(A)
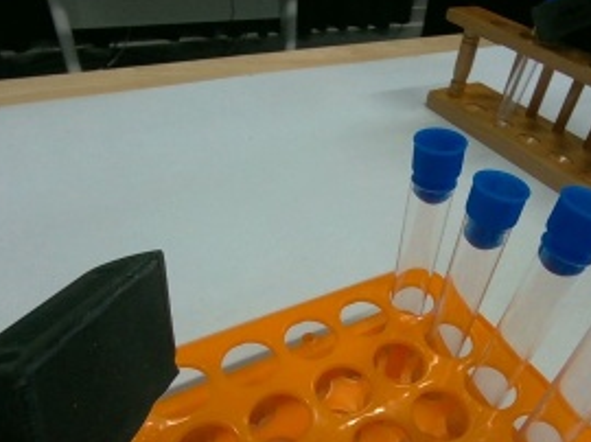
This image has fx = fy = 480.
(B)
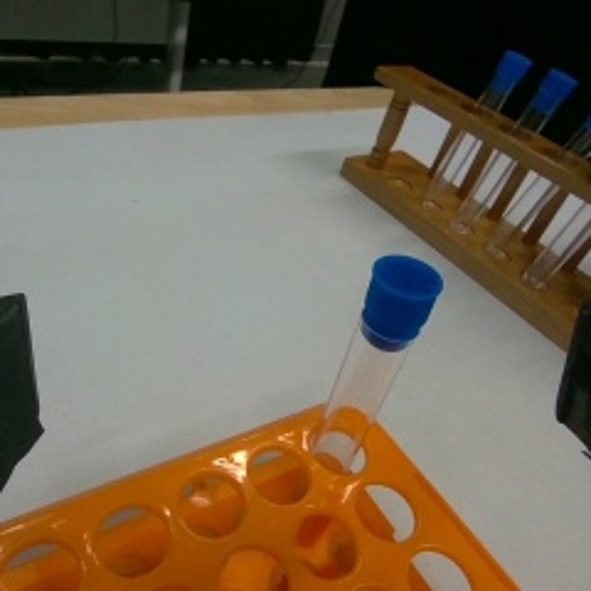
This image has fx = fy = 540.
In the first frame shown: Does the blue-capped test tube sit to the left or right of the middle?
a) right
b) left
a
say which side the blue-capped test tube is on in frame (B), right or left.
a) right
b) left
a
